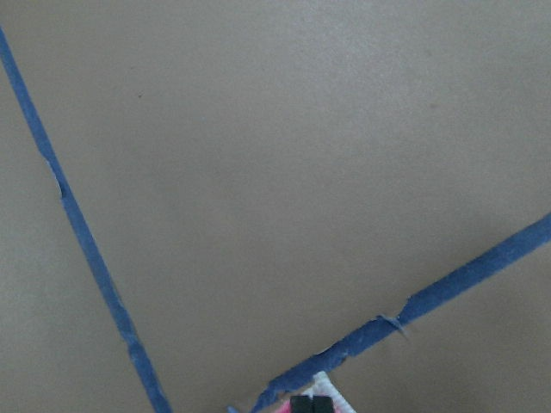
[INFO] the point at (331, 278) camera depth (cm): 20.0
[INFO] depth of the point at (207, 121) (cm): 23.5
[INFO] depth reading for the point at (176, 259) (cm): 22.7
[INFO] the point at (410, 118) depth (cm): 20.1
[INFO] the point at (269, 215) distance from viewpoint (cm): 21.5
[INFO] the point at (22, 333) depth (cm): 24.9
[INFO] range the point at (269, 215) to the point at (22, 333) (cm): 17.6
